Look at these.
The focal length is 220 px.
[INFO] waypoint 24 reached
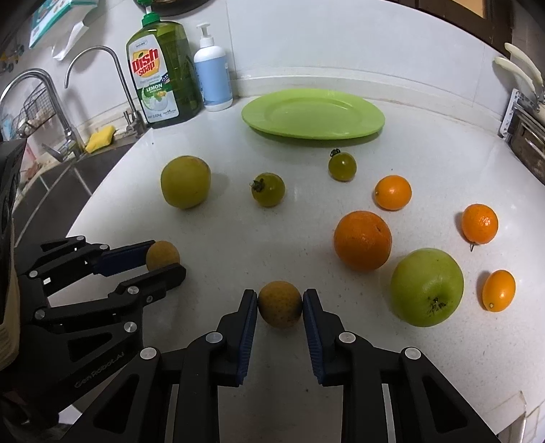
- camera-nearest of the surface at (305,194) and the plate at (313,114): The surface at (305,194).
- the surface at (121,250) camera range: 127 mm.
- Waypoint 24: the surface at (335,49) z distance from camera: 339 mm.
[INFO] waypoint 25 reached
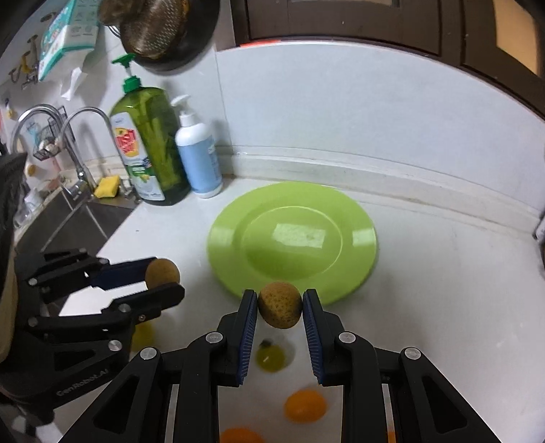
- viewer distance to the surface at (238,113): 355 mm.
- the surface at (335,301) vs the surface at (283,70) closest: The surface at (335,301).
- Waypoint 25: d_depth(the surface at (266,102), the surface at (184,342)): 126 mm.
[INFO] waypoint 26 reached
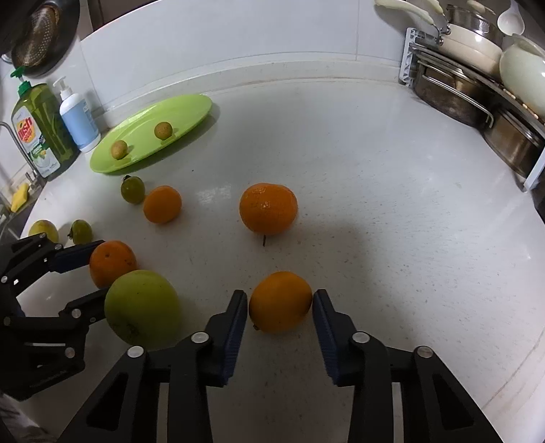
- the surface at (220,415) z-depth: 91 mm.
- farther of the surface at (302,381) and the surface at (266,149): The surface at (266,149).
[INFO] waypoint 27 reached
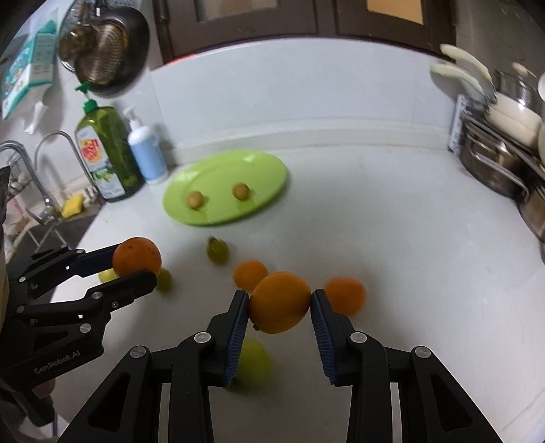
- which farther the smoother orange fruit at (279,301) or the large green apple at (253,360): The large green apple.
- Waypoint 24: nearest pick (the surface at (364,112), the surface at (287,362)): The surface at (287,362).
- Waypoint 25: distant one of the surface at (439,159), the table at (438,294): The surface at (439,159).
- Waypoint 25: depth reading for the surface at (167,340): 204 mm.
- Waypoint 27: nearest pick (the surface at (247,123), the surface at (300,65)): The surface at (300,65).
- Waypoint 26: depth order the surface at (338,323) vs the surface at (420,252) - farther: The surface at (420,252).
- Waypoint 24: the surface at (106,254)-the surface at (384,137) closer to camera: The surface at (106,254).
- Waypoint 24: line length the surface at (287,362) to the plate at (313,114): 332 mm.
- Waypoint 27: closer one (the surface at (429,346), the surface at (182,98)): The surface at (429,346).
